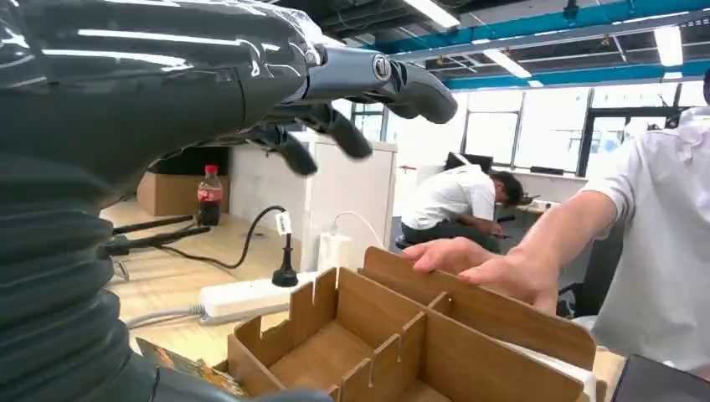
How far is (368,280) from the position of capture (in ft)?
0.930

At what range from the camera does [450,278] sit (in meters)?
0.256

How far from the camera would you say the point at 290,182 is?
82.9 cm

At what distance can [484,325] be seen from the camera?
0.235 m

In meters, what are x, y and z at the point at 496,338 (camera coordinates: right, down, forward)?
(0.085, 0.084, 0.228)

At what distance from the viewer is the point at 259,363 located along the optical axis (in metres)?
0.222

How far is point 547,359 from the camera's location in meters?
0.194

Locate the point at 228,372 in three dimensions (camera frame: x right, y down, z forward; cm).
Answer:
(-9.6, 11.7, 25.4)

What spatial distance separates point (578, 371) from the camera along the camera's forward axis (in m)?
0.182

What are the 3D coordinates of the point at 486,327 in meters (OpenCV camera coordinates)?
(0.080, 0.078, 0.234)

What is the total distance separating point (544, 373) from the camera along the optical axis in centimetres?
18.7

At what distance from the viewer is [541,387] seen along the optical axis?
0.188 metres
